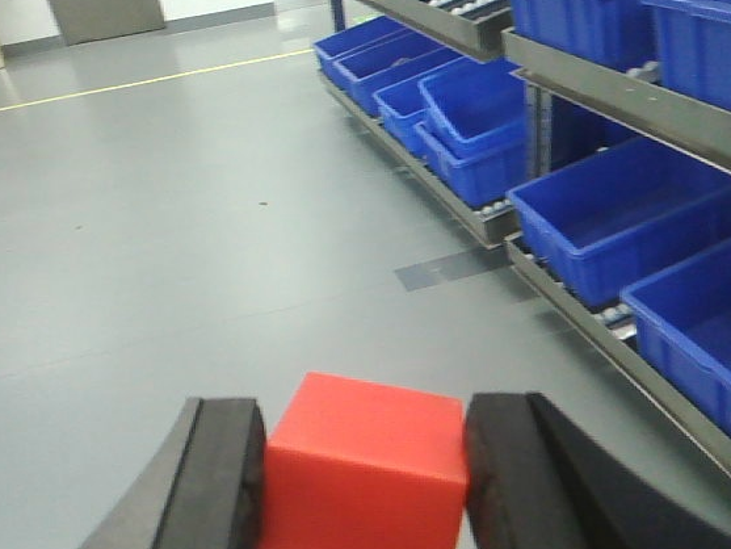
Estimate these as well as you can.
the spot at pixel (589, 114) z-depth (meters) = 1.78
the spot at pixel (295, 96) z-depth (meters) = 3.55
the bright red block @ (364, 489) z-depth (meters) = 0.11
